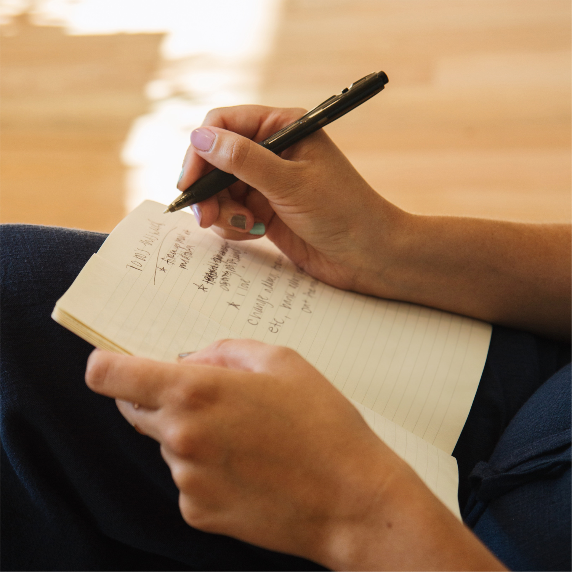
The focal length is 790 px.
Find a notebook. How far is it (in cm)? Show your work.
Location: (292, 310)
Endpoints: (93, 255), (471, 399)
Size in pixels = √((471 − 93)² + (399 − 255)²) = 404 px
Actual size ≈ 19.8 cm
Depth = focal length × actual size / size in pixels = 790 × 19.8 / 404 = 38.7 cm
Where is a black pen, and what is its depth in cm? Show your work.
Location: (288, 136)
Endpoints: (166, 212), (386, 76)
Size in pixels = √((386 − 166)² + (212 − 76)²) = 259 px
Actual size ≈ 13.4 cm
Depth = focal length × actual size / size in pixels = 790 × 13.4 / 259 = 40.9 cm
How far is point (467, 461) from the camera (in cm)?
37.4
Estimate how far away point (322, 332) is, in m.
0.395
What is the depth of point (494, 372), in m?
0.396
